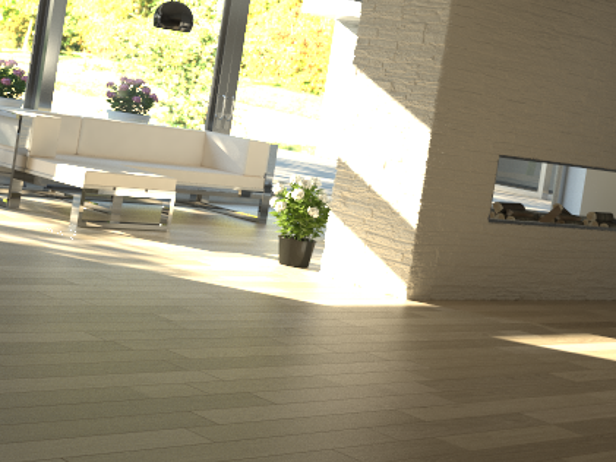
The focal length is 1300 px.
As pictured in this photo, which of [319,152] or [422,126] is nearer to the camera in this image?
[422,126]

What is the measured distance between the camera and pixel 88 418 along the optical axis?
3.88 m

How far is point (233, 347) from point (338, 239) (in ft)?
8.40

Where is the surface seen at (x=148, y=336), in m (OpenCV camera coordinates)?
(-0.64, 0.42, 5.21)

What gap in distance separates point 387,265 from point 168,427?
145 inches

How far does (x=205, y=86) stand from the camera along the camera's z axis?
448 inches

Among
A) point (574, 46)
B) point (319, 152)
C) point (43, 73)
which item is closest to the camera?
point (574, 46)

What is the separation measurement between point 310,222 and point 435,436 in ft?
12.2

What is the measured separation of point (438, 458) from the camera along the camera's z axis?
407cm

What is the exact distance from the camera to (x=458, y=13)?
727 centimetres

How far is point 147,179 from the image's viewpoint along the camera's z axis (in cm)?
867

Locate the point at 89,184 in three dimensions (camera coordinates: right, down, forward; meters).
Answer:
(-1.41, -0.30, 8.36)

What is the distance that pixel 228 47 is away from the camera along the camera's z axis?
1142 centimetres

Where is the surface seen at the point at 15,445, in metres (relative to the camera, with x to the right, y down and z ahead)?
(-0.78, 0.57, 3.51)

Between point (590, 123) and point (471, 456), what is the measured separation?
15.2 ft

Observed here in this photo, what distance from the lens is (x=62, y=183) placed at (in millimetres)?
8476

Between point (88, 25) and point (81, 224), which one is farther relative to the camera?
point (88, 25)

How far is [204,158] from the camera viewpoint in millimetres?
10536

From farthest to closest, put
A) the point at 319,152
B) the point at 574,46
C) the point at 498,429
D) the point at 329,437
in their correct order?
the point at 319,152 → the point at 574,46 → the point at 498,429 → the point at 329,437

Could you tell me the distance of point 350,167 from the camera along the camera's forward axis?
772cm

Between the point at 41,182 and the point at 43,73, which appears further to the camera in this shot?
the point at 43,73

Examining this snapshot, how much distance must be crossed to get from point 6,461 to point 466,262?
468 cm

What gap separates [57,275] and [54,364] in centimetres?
191
